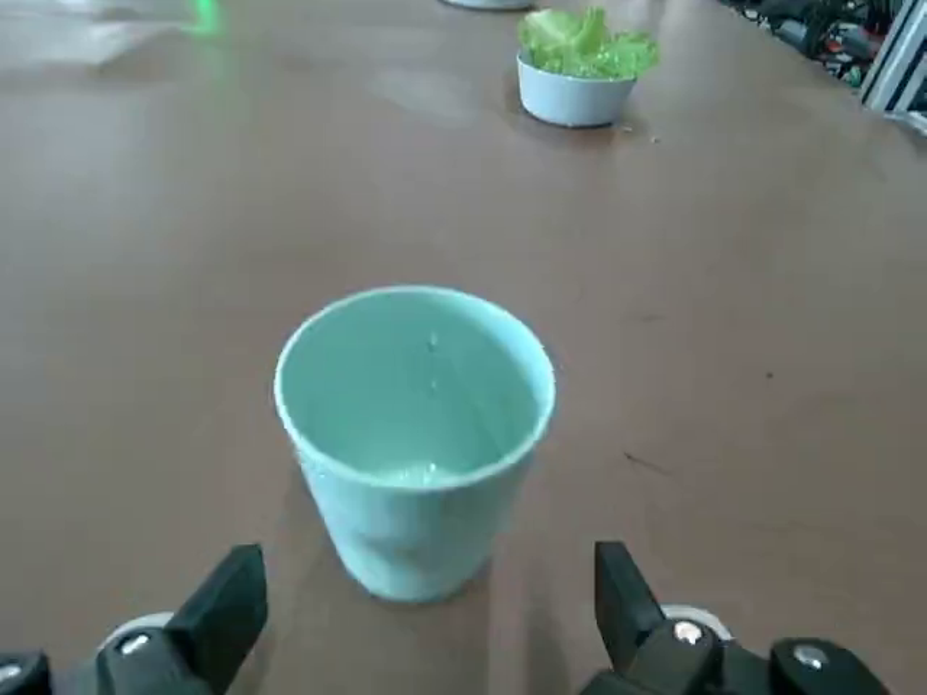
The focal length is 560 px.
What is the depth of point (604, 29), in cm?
56.0
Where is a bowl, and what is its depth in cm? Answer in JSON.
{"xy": [561, 100], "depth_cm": 51.2}
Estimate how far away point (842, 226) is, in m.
0.417
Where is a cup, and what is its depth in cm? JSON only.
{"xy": [413, 391], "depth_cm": 20.0}
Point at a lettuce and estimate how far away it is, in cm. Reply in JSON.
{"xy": [571, 44], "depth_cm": 55.6}
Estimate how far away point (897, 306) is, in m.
0.342
